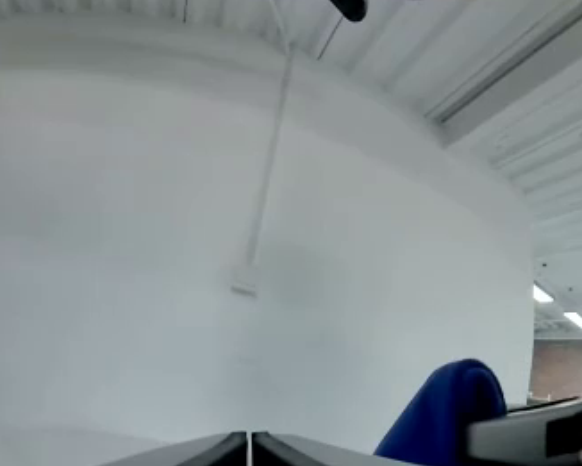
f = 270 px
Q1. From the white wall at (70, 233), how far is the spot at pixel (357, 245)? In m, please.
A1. Just about 1.056 m.

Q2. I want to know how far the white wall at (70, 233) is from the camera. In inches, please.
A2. The white wall at (70, 233) sits about 28.4 in away.

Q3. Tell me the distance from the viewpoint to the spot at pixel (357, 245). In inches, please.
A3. Roughly 43.5 in from the viewpoint.

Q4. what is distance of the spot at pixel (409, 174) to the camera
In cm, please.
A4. Depth: 138.0 cm.

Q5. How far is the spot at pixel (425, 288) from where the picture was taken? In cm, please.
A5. Close to 118.3 cm.

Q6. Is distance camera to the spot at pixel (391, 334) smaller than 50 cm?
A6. no

